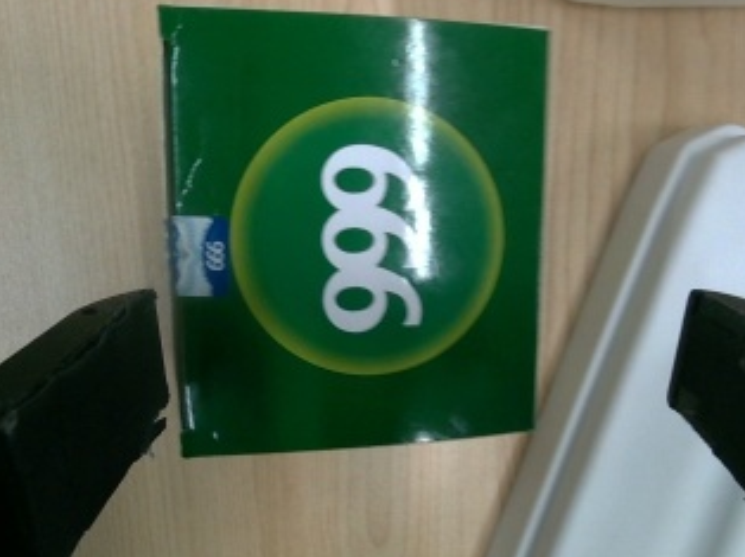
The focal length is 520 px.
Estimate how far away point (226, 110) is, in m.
0.10
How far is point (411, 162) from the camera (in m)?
0.10
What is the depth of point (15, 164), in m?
0.16
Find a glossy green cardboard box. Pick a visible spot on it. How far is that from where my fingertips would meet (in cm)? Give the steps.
Where the fingertips would meet: at (414, 306), depth ≈ 11.2 cm
Glossy green cardboard box: at (354, 122), depth ≈ 9.8 cm
Forward = object depth − fingertip depth = 9.8 − 11.2 = -1.4 cm
Right of the fingertips ≈ -1.2 cm
Down from the fingertips ≈ -3.6 cm
Distance = √(forward² + right² + down²) = √((-1.4)² + (-1.2)² + (-3.6)²) = 4.0 cm
